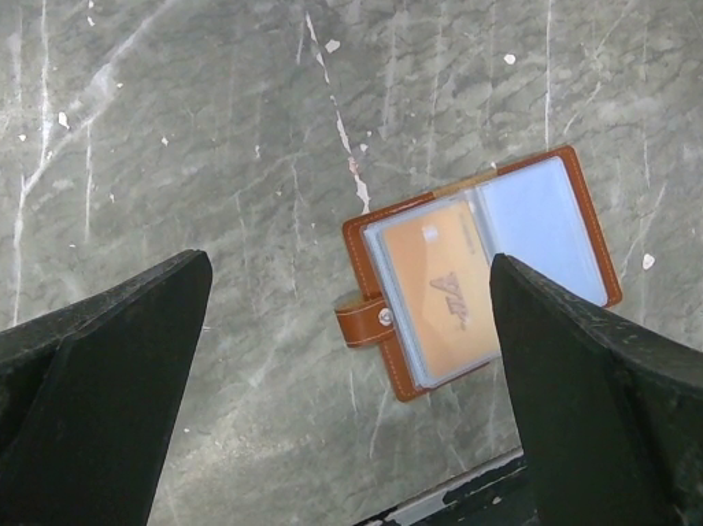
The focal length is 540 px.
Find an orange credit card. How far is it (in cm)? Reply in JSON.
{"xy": [440, 262], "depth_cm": 29.8}
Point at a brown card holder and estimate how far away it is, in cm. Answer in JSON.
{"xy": [363, 319], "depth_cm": 28.1}
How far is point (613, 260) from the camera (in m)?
0.342
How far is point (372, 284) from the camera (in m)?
0.292
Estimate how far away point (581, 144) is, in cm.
34.3
